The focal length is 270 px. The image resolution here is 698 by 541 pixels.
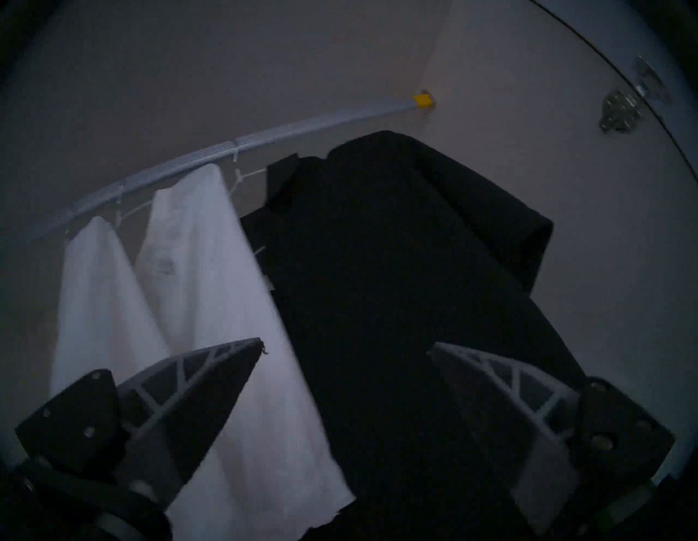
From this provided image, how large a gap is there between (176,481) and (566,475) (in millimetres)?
97

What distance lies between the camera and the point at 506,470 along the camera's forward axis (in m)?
0.06

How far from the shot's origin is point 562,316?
0.50 m

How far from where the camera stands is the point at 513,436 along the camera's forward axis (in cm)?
6.4

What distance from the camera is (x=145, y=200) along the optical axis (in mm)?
413

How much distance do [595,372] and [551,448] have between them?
25.22 inches

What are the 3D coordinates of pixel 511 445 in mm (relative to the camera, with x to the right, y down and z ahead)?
(45, 48, 64)

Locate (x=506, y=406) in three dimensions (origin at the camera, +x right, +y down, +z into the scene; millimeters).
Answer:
(44, 38, 68)

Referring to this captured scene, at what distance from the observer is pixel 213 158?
414 millimetres

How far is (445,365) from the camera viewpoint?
0.336ft

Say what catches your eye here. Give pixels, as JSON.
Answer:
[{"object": "wardrobe rail", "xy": [287, 130]}, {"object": "blouse", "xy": [226, 302]}, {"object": "black garment", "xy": [378, 283]}]

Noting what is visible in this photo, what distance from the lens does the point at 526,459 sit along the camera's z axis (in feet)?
0.19

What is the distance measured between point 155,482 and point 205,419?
0.03 metres

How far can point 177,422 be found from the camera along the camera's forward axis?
0.06 m

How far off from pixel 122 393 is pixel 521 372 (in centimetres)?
11.5
